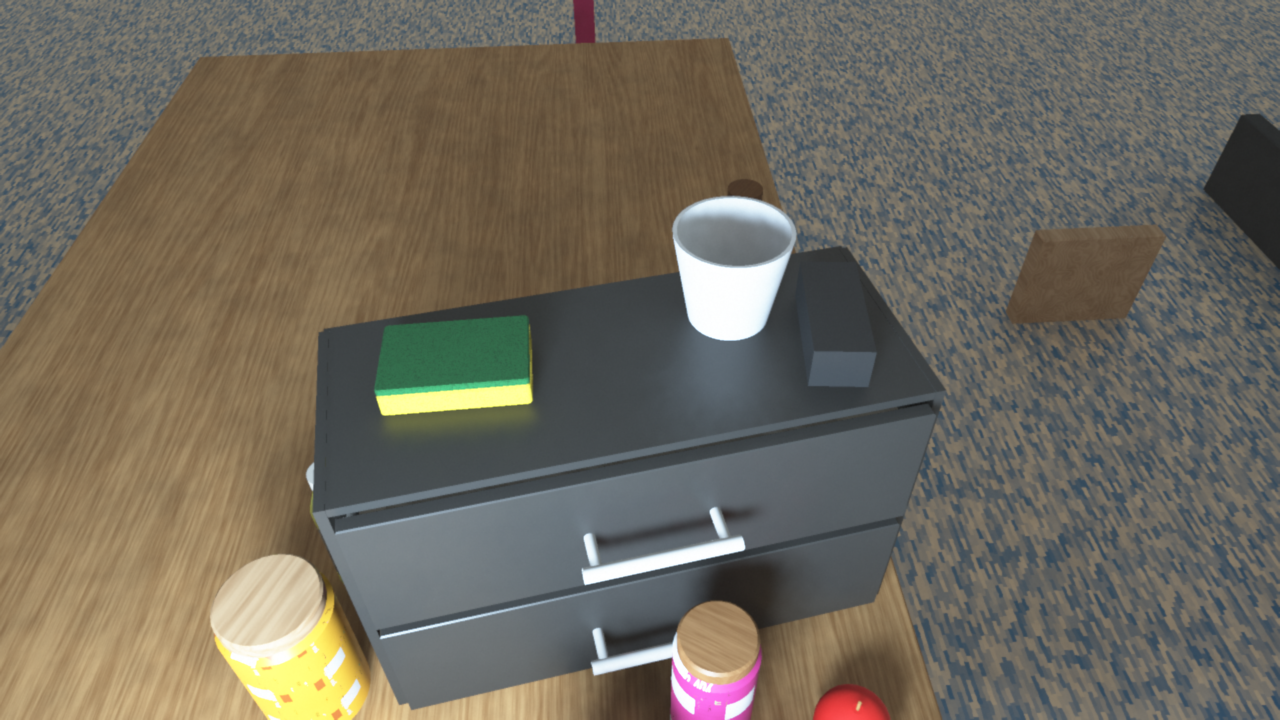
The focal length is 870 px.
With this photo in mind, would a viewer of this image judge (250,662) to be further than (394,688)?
No

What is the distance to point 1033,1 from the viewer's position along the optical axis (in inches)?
156.36

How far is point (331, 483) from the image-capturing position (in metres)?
0.559

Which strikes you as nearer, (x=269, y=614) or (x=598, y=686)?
(x=269, y=614)

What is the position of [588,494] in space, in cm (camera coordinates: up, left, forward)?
(-8.9, 3.4, 57.7)

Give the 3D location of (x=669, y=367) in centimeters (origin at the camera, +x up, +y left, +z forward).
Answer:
(-0.5, -2.1, 63.3)

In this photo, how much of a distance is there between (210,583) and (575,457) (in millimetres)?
455

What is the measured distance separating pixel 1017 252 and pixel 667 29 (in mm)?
1908

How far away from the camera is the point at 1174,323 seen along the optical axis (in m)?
2.385

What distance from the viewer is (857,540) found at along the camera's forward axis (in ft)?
2.300

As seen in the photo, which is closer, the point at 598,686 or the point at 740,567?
the point at 740,567

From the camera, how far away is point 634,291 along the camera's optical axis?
69.6cm

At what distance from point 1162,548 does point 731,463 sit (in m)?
1.689

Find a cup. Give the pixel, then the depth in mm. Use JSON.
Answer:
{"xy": [731, 242], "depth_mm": 671}

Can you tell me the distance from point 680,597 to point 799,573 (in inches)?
3.99

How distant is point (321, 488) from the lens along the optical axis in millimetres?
556

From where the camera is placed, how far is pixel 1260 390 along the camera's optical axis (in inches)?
86.63

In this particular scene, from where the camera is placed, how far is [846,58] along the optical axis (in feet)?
11.722
